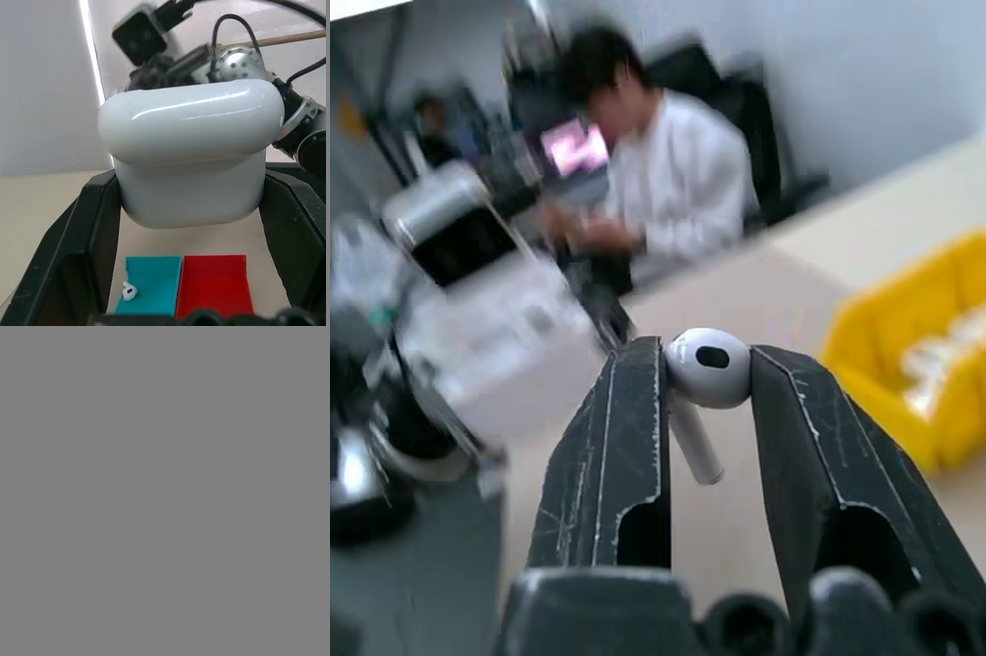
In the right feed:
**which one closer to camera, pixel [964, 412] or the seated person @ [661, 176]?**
pixel [964, 412]

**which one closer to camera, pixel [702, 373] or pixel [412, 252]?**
pixel [702, 373]

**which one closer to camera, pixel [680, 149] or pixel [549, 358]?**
pixel [549, 358]

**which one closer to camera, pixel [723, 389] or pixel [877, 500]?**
pixel [877, 500]

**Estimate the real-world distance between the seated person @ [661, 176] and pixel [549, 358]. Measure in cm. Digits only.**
103.8

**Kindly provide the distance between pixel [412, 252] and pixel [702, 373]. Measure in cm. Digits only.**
16.3

